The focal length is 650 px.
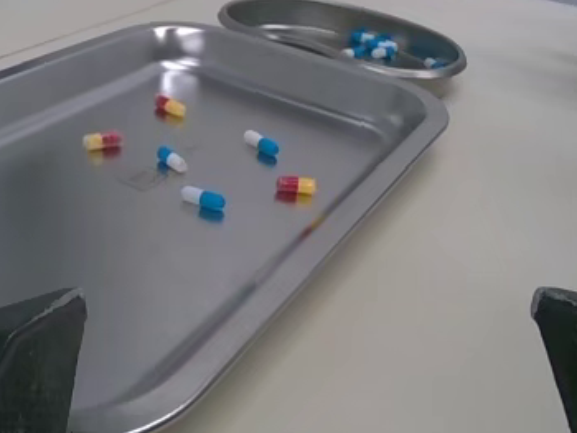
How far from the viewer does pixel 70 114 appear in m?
0.354

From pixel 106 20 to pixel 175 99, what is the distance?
0.470 ft

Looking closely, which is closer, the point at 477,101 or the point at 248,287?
the point at 248,287

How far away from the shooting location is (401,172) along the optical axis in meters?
0.294

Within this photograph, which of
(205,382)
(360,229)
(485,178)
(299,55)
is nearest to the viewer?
(205,382)

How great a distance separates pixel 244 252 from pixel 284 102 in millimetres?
159

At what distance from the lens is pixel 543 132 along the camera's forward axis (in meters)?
0.392

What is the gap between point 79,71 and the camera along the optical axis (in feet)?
1.209

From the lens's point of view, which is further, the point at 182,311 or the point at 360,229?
the point at 360,229

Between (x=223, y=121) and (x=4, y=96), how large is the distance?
4.58 inches

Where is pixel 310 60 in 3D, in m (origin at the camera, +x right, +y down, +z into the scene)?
(0.013, -0.096, 0.405)

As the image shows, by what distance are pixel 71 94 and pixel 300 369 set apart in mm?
231

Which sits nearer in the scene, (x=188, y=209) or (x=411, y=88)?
(x=188, y=209)

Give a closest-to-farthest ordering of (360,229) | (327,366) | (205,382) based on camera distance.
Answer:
(205,382) < (327,366) < (360,229)

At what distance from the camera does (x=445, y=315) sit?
0.241 meters

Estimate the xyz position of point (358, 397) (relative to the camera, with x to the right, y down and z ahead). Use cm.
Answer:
(2.2, 5.7, 20.2)

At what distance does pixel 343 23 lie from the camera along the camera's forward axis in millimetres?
507

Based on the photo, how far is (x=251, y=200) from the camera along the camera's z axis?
300 millimetres

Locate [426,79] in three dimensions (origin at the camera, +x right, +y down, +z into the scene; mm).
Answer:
(87, -87, 420)

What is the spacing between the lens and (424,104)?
0.358 metres

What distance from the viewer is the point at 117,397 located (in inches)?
7.53

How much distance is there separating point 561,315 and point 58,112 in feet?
1.023

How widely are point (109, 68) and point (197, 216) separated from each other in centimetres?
15.2
